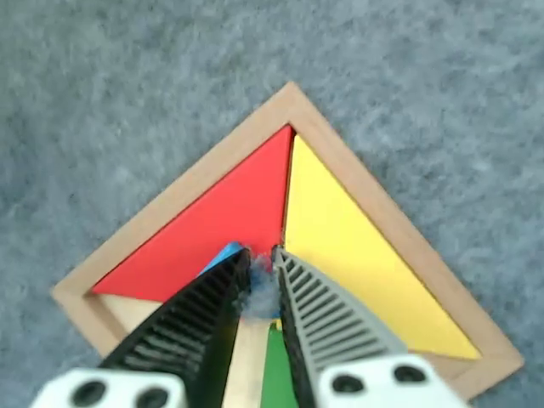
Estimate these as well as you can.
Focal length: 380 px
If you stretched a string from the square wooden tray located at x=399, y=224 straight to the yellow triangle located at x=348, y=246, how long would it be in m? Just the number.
0.018
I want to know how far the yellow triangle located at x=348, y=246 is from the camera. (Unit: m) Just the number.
0.127
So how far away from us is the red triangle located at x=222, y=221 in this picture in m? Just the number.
0.134
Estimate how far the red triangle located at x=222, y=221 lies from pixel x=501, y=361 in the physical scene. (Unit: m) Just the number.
0.102
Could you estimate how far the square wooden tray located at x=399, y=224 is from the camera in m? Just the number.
0.124
